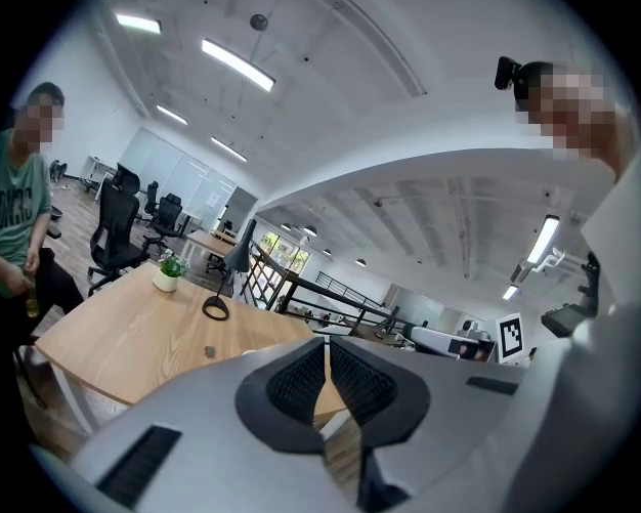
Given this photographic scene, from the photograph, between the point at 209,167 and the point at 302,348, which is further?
the point at 209,167

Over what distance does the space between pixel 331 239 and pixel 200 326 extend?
20.087 feet

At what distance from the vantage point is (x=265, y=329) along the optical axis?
0.82m

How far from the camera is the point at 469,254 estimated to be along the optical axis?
122.48 inches

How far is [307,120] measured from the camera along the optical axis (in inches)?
97.59

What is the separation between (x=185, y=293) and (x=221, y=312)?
223mm

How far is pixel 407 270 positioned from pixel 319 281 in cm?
348.7

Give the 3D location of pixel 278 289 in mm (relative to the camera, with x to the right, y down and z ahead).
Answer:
(-435, 335, 1538)

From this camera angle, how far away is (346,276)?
6.39 meters

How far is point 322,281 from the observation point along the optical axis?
6286 millimetres

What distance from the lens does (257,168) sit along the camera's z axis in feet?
16.05

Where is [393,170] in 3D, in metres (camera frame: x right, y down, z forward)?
(0.569, -0.678, 1.052)

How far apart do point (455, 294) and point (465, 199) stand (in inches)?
159.95

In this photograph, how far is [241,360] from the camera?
6.9cm

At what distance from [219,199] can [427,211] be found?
6.06 m

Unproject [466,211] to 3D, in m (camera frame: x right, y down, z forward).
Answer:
(2.707, -0.853, 2.161)

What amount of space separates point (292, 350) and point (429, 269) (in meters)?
6.40

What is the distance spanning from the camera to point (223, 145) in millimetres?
3357

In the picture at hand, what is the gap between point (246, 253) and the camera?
0.74m

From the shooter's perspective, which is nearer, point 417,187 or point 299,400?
point 299,400

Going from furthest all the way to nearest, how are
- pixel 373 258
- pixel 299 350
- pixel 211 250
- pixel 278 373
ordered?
pixel 373 258, pixel 211 250, pixel 299 350, pixel 278 373

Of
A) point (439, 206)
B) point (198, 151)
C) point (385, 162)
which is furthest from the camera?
point (198, 151)

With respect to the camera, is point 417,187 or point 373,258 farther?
point 373,258
